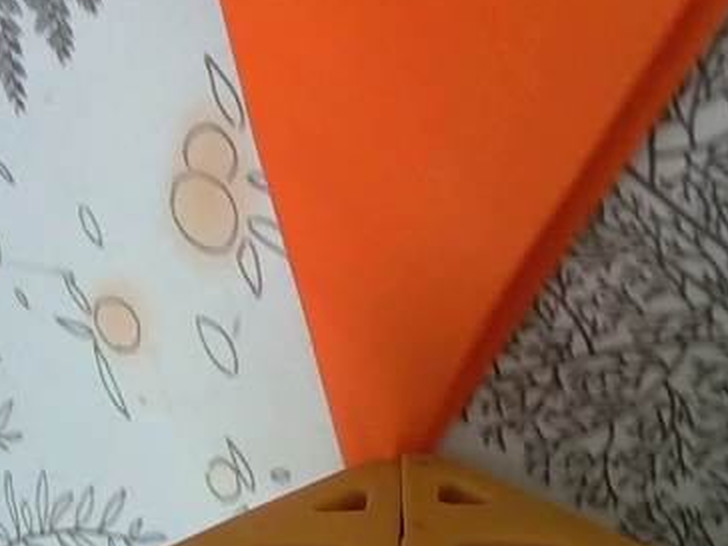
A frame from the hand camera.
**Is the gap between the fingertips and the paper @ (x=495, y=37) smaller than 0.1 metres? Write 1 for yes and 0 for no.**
1

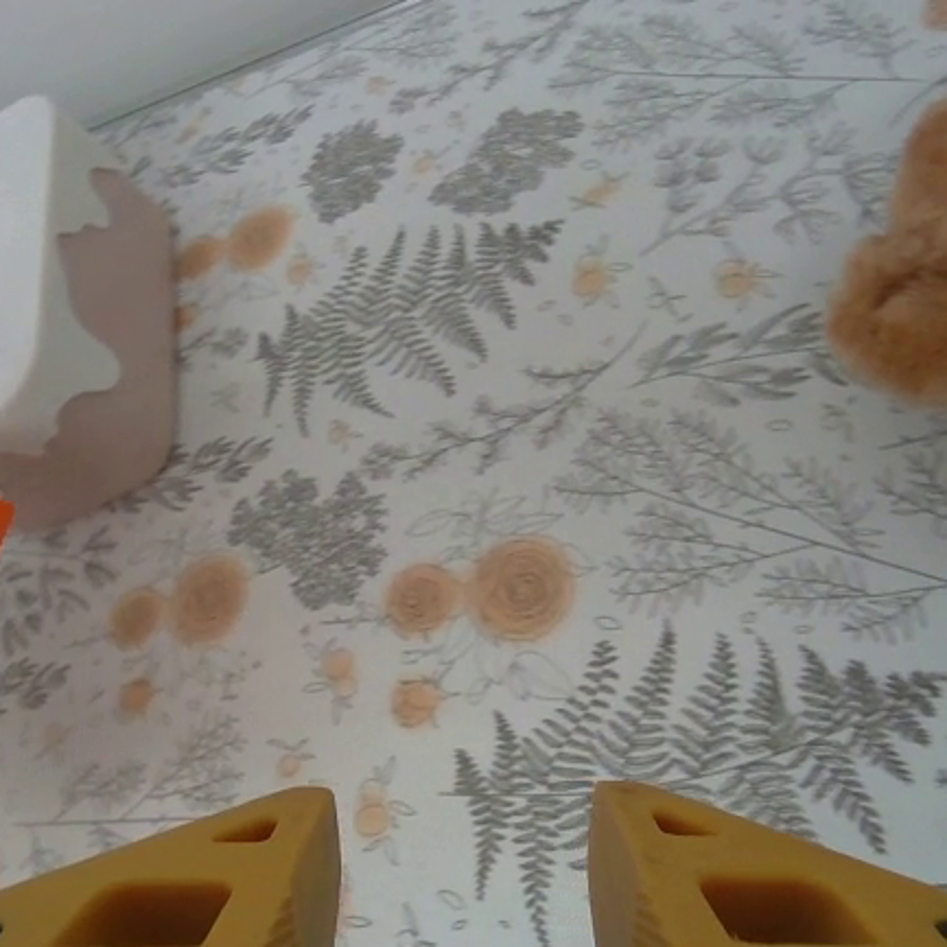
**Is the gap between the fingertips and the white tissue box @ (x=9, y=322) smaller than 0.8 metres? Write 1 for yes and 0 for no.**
1

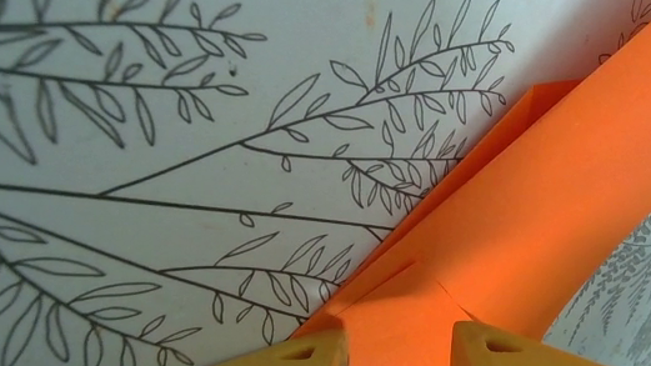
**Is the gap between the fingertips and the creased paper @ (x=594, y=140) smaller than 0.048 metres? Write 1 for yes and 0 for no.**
0

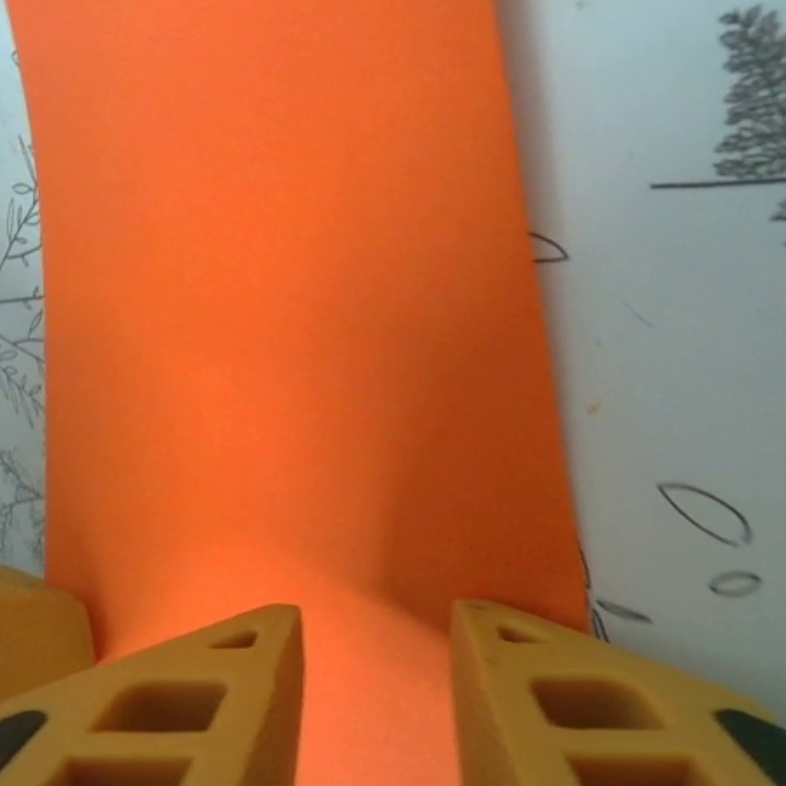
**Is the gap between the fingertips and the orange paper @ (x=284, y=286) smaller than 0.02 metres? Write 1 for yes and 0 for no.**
0

